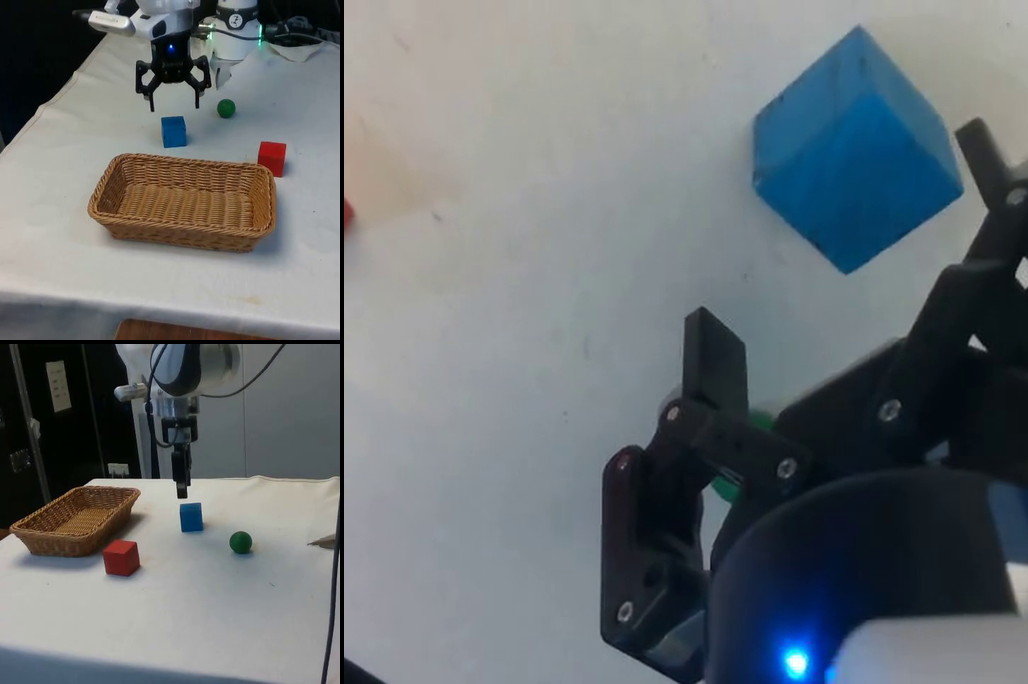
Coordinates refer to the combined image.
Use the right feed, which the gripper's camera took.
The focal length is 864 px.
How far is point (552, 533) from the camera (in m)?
0.484
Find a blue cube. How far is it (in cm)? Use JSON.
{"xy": [854, 147], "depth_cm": 26.4}
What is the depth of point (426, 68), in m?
0.303
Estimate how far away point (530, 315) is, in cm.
37.8
